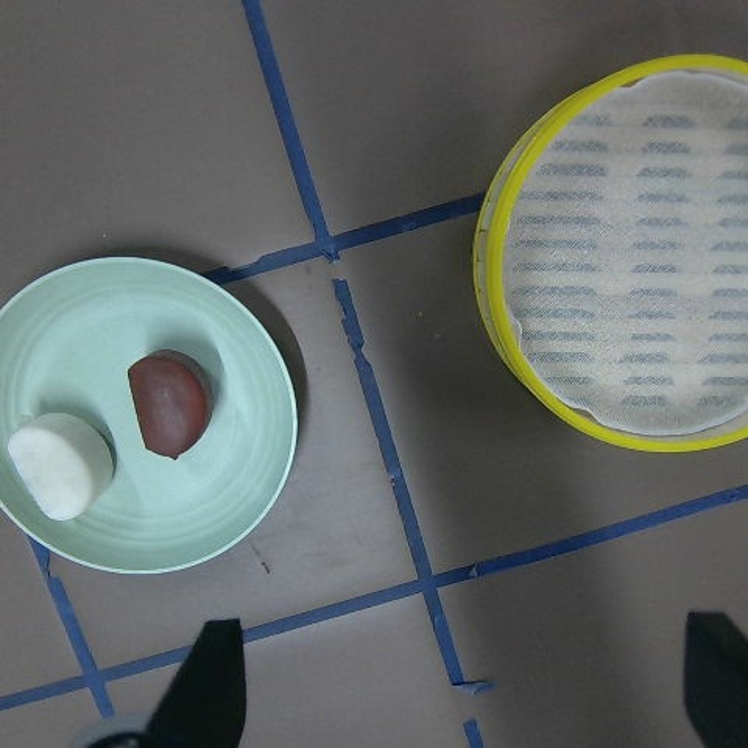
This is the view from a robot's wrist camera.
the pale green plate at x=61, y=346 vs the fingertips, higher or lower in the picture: higher
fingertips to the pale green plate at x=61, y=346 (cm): 37.8
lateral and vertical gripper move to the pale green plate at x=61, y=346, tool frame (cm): 22.9 left and 4.3 up
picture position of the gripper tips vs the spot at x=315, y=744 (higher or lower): higher
